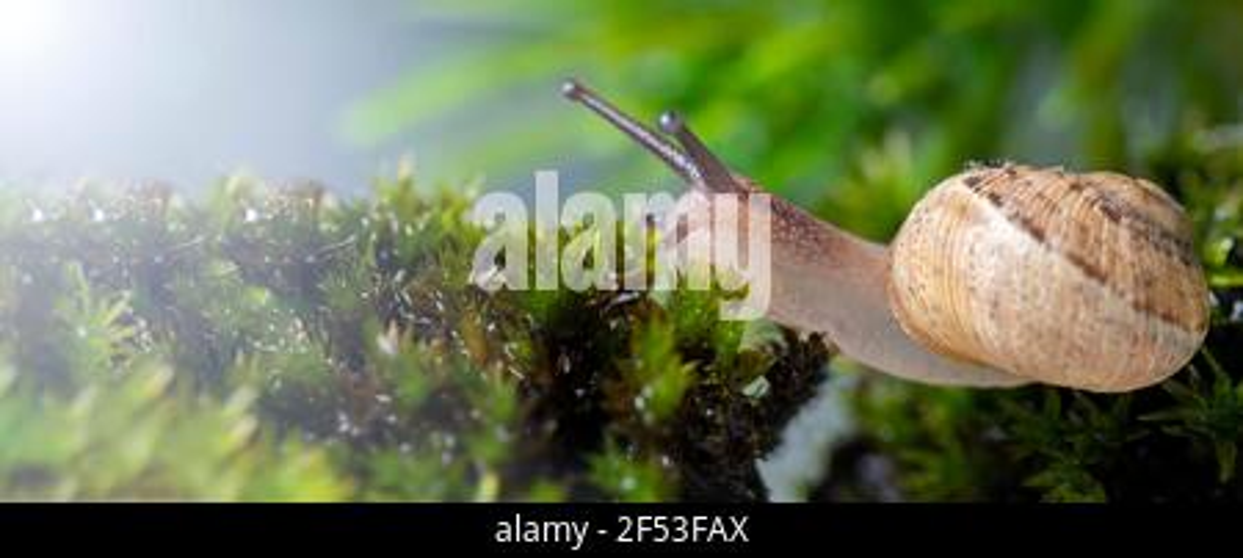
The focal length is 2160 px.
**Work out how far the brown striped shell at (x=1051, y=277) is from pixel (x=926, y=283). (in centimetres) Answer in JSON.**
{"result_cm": 1.4}

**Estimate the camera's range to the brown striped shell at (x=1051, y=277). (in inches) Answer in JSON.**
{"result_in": 7.8}

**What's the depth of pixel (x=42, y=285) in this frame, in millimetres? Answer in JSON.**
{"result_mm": 190}

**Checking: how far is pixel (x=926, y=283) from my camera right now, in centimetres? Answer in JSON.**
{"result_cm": 20.7}

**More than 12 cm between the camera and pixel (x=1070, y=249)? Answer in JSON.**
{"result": true}

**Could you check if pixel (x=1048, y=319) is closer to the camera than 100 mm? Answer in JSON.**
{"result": false}

